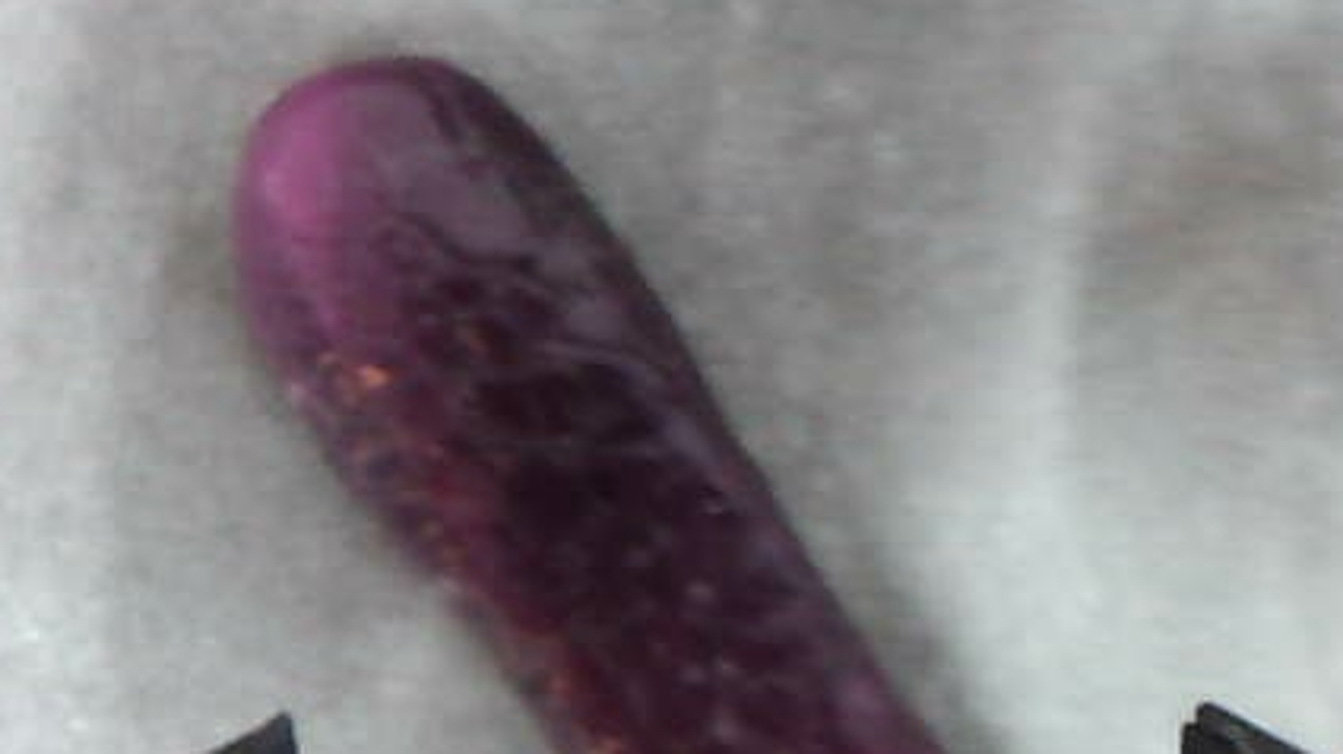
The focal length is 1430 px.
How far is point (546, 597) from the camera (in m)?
0.162
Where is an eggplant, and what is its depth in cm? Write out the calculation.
Location: (492, 378)
Opposite edges: (559, 746), (817, 574)
Apparent size = √((817 − 559)² + (746 − 574)²) = 310 px
True size ≈ 3.6 cm
Depth = focal length × true size ÷ apparent size = 1430 × 3.6 ÷ 310 = 16.6 cm
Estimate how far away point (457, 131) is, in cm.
15.7
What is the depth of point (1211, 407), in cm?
20.3
